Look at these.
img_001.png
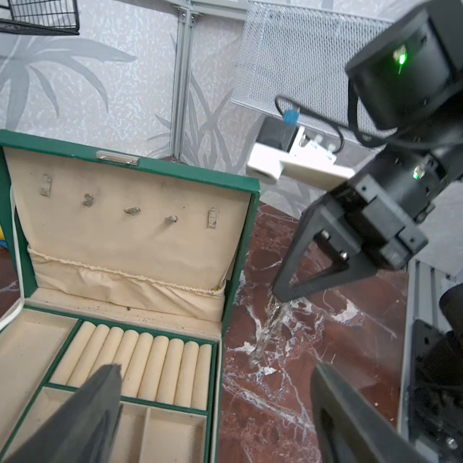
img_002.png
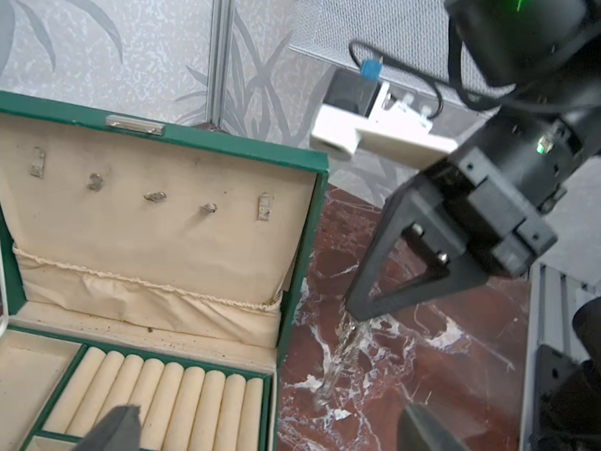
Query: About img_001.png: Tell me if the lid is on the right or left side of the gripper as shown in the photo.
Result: Left
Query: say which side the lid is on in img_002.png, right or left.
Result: Left
